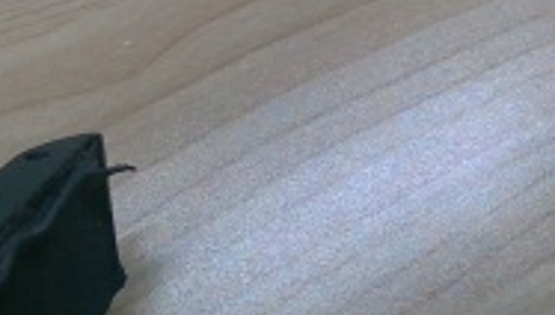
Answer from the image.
distance between the surface at [191, 179] and the surface at [25, 203] - 1.8 inches.
the surface at [138, 286] depth value - 4.4 inches.
the surface at [547, 298] depth value - 4.5 inches.
distance the surface at [547, 298] to the surface at [31, 280] - 3.5 inches.
the surface at [31, 280] depth estimate - 2.9 inches.
the surface at [503, 242] ↔ the surface at [295, 176] distance - 1.6 inches.
the surface at [191, 179] z-depth - 4.8 inches.
